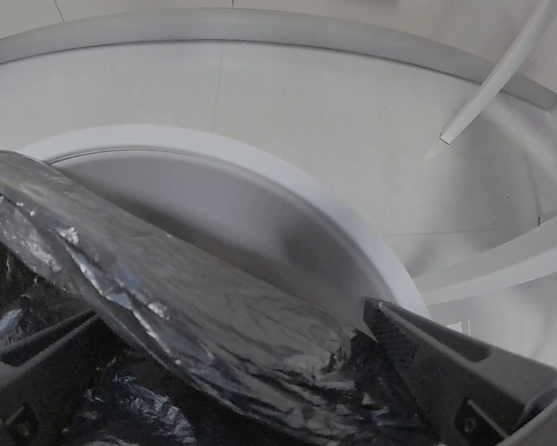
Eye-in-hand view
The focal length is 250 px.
Operator: Compute the depth of the spot at pixel x=281, y=45 in camera coordinates. Measure in inches. Roughly is fine.
Robot: About 20 inches.
Operator: Compute the depth of the spot at pixel x=264, y=76 in camera coordinates. Measure in inches. Roughly is fine.
Robot: About 18 inches.
Operator: Compute the depth of the spot at pixel x=320, y=3 in camera coordinates. Measure in inches. Roughly is fine.
Robot: About 14 inches.
